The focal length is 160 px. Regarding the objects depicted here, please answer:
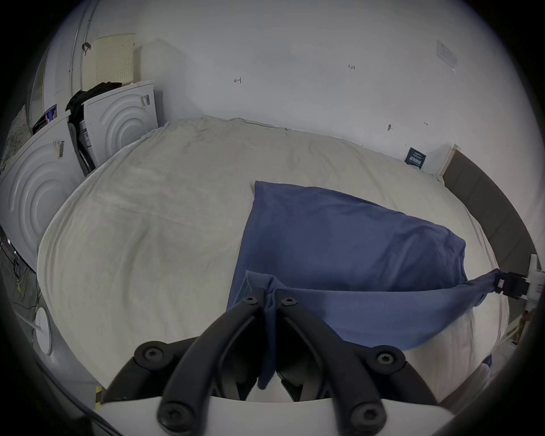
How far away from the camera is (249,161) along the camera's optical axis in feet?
1.477

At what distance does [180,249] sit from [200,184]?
0.174 metres

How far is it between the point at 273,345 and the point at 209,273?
0.531ft

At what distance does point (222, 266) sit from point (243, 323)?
17.2 centimetres

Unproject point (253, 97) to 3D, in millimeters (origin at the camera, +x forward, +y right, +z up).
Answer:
(806, -116, 744)

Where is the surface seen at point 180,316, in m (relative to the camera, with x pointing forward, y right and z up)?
(0.165, -0.122, -0.129)

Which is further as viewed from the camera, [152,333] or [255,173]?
[255,173]

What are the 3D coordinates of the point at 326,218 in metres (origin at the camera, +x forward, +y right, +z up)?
(0.317, 0.109, 0.002)

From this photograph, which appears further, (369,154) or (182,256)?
(369,154)

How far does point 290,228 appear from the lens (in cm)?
28.9

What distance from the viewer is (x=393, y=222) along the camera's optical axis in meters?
0.322

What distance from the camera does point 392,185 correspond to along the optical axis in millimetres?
486

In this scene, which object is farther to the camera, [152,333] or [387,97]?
[387,97]

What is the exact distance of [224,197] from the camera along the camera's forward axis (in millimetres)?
328

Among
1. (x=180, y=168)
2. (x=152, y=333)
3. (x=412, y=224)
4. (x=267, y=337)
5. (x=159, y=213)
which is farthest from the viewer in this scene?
(x=180, y=168)

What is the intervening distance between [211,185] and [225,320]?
0.334 m

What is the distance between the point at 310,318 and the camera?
0.070m

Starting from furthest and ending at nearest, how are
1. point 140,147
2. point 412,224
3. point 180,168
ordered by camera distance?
1. point 140,147
2. point 180,168
3. point 412,224

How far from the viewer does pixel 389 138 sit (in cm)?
79.6

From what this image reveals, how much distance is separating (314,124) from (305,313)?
1041 millimetres

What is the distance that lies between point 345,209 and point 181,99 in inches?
50.10

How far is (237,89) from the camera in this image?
0.777 metres

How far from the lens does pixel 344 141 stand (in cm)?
81.7
